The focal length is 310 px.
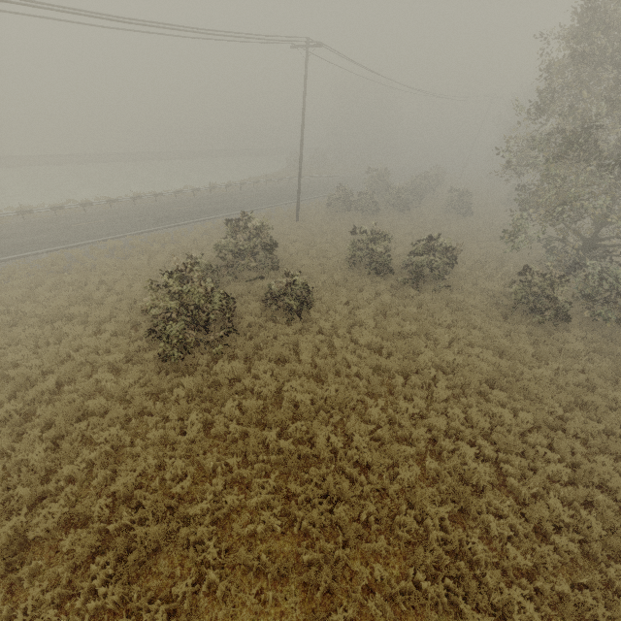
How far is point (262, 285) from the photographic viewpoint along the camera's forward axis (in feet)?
54.6

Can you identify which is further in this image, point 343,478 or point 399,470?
point 399,470

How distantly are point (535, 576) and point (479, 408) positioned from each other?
450cm

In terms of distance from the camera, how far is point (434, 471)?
8.59 m

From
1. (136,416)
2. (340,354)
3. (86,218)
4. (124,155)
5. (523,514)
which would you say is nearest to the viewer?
(523,514)

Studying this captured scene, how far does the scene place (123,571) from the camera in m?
6.39

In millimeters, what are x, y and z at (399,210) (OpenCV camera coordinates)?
(8918, -10087, 31188)

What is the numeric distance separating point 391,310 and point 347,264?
4224 millimetres

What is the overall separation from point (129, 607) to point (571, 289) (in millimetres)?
23633

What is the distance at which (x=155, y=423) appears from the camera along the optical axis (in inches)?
365

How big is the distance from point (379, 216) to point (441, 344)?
1941cm

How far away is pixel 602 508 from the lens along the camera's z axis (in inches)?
295

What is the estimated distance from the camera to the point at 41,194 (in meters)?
32.5

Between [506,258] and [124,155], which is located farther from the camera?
[124,155]

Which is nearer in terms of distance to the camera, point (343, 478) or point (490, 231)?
point (343, 478)

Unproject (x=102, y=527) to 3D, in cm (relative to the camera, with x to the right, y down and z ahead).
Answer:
(-463, 483, 691)

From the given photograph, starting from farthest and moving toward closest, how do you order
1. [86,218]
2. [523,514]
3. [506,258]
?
[86,218] → [506,258] → [523,514]

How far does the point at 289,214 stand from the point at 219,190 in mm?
12360

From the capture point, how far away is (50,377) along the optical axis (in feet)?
32.7

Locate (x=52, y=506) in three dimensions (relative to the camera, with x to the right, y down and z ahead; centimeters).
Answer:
(-566, 432, 682)

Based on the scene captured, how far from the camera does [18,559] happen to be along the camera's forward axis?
6.43 meters
